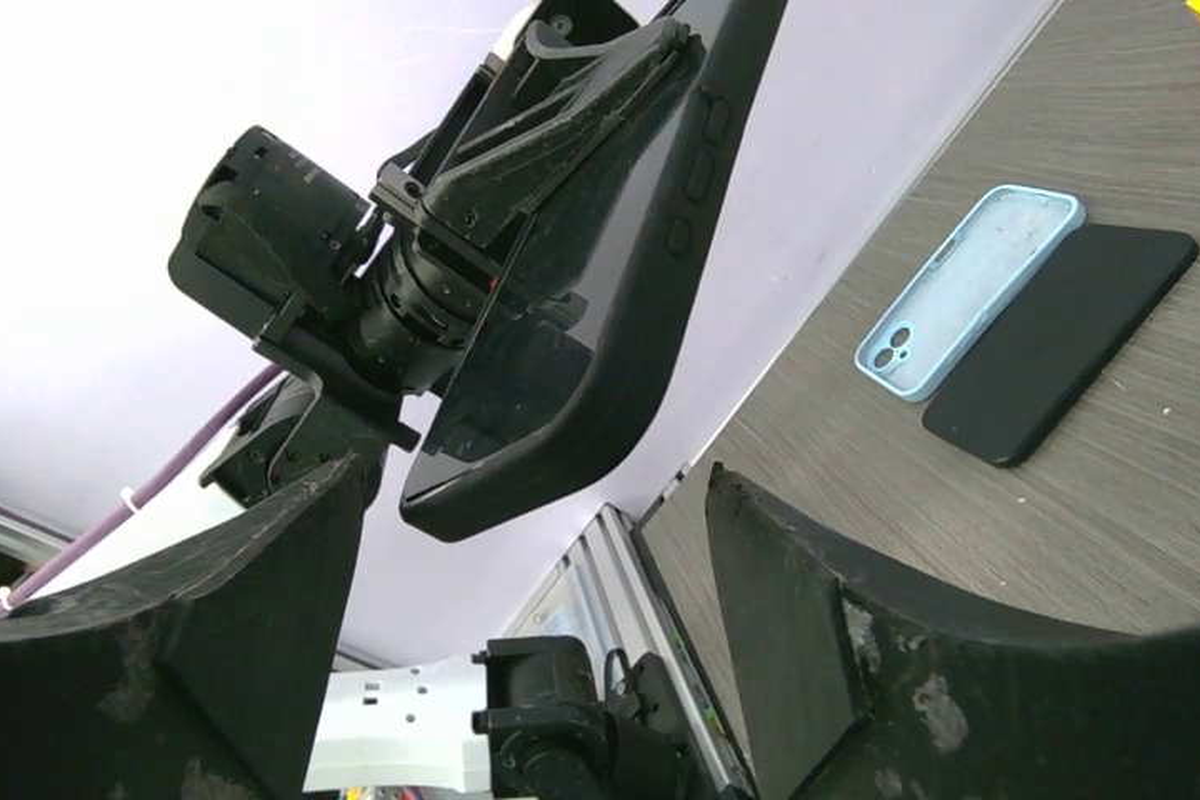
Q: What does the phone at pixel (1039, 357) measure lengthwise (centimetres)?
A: 14.7 centimetres.
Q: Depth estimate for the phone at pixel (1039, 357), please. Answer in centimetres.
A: 39.2 centimetres.
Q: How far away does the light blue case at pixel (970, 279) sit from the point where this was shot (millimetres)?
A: 466 millimetres.
